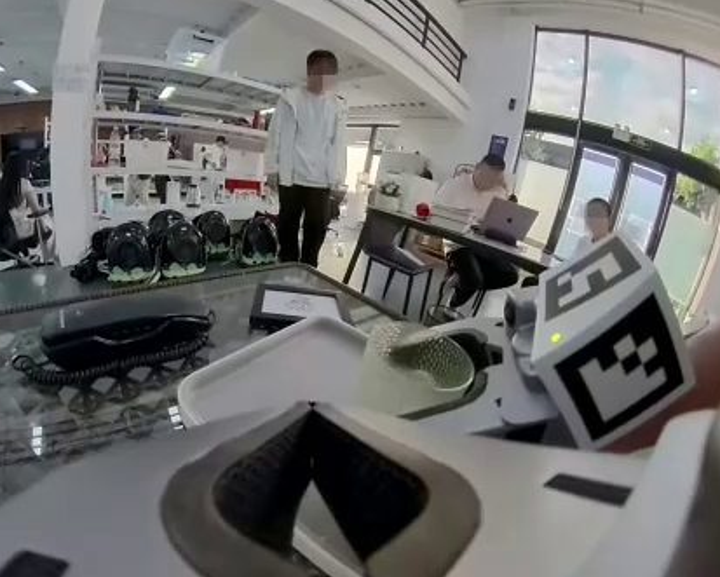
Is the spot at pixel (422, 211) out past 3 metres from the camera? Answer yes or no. No.
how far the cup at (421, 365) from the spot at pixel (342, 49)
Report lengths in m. 3.94 metres.
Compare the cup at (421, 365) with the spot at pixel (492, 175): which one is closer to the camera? The cup at (421, 365).
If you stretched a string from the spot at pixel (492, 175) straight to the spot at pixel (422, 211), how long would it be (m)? 0.78 metres.
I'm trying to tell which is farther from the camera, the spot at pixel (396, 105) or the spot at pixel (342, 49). The spot at pixel (396, 105).
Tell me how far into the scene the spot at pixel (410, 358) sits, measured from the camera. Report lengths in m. 0.19 metres.
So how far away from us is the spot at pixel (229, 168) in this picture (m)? 1.99 metres.
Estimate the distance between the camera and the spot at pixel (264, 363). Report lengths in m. 0.27 metres.
